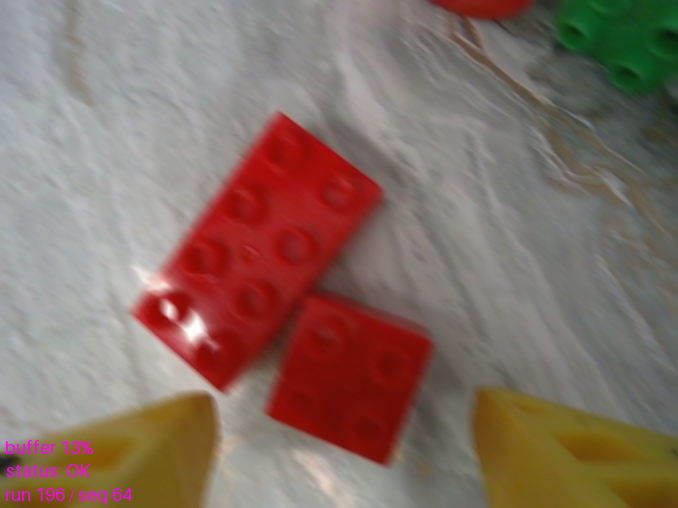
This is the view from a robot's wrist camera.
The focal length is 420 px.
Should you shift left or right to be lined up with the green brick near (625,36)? Relative to my fingers, the green brick near (625,36) is on my right.
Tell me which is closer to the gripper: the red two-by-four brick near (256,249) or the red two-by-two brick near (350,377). The hand is nearer to either the red two-by-four brick near (256,249) or the red two-by-two brick near (350,377), and that one is the red two-by-two brick.
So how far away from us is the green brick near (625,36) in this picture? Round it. The estimated depth of the green brick near (625,36) from the camera is 0.09 m.
